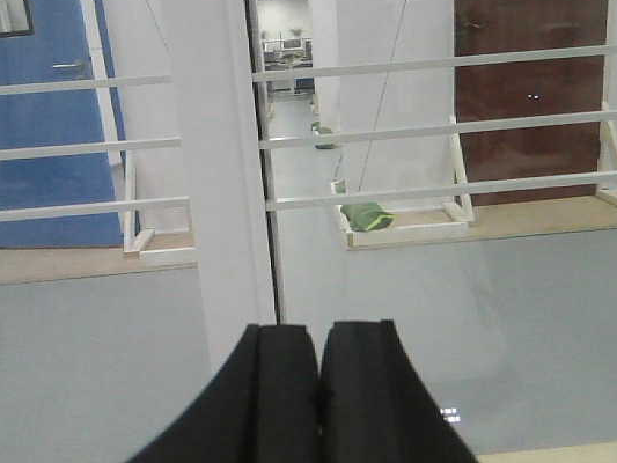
Where along the depth axis is the point located at 210,161, counting from the camera? Tell me briefly. Roughly 22.4 in.
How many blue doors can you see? I can see one blue door.
What's the 3D distance the surface at 244,104 to the surface at 396,132? Answer in a sentence. The distance is about 6.5 in.
Estimate the real-world distance between the point located at 210,161 and the surface at 234,74. Tell me briefly. About 3.5 in, straight-line.
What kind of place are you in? It looks like an indoor space with doors and a grey floor.
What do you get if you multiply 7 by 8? 56
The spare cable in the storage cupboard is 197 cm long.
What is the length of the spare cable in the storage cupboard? 197 cm
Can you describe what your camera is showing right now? I see white horizontal rails and a white upright in front of a grey floor, with a blue door on the left, a dark brown door on the right, something green in the middle, and dark gripper fingers at the bottom.
How far off is the surface at 230,111 from the surface at 214,316? Answer in a sentence. I'd say 8.5 in.
